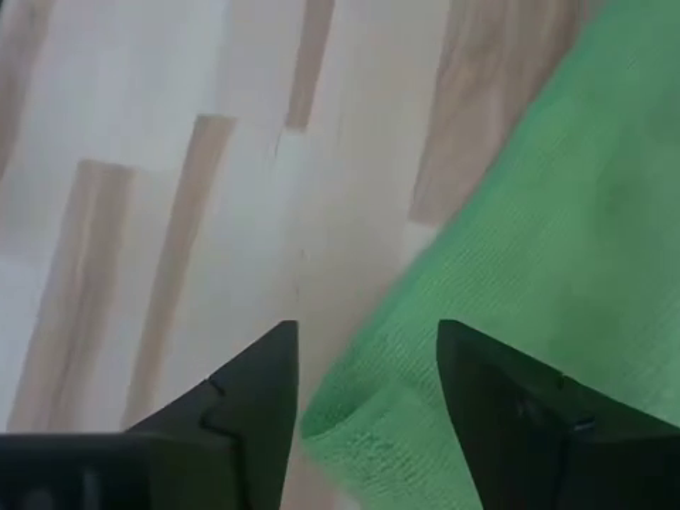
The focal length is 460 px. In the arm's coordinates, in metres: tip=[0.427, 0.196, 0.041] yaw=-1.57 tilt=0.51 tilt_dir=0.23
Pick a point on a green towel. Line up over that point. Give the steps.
Green towel: pixel (601, 259)
Spot straight below the gripper: (372, 330)
Error right in the picture ~ 0.077 m
Error up in the picture ~ 0.024 m
Picture right, in the arm's axes = (cos(yaw), sin(yaw)) = (cos(-1.57), sin(-1.57)) = (0.001, -1.000)
Picture up, in the arm's axes = (-sin(yaw), cos(yaw)) = (1.000, 0.001)
Move = error right * picture right + error up * picture up = 0.077 * (0.001, -1.000) + 0.024 * (1.000, 0.001) = (0.024, -0.077) m
Target = tip + move = (0.427, 0.196) + (0.024, -0.077) = (0.451, 0.119) m
Distance to move = sqrt(0.024**2 + (-0.077)**2) = 0.081 m
Already lined up (within 0.02 m)? 0.081 >= 0.02, so no
